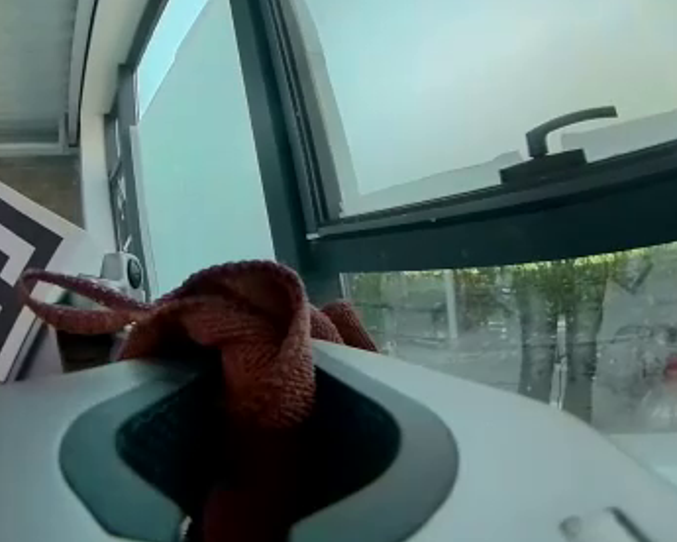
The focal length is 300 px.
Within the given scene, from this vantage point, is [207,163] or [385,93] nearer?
[385,93]

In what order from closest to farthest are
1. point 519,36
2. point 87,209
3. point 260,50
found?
point 519,36, point 260,50, point 87,209

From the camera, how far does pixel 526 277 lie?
463 mm

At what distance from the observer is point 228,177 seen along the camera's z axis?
2.851 feet

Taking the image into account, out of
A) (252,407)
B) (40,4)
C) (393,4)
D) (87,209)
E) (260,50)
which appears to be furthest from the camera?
(87,209)

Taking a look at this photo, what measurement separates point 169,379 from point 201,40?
4.011ft

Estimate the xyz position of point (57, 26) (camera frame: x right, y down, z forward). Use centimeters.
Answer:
(-180.7, -155.2, 92.5)

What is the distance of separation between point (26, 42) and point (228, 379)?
268.9 centimetres

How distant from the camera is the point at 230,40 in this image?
2.285ft

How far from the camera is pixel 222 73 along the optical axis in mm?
763

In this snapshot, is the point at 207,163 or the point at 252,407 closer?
the point at 252,407

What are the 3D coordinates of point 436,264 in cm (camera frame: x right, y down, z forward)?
(15.5, -0.8, 47.7)

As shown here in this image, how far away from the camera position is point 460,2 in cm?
35.9

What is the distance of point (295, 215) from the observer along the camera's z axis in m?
0.596

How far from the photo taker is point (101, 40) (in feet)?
3.523

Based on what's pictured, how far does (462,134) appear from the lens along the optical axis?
0.447m

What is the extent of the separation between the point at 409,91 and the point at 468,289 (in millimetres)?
365

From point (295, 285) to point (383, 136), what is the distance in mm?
521

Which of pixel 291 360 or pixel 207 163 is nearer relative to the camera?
pixel 291 360

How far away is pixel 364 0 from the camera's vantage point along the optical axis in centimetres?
44.5

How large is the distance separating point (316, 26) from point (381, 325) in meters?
0.697

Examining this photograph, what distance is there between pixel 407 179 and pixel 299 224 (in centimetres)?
23.2

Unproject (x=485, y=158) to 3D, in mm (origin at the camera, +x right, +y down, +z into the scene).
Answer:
(239, -164, 437)
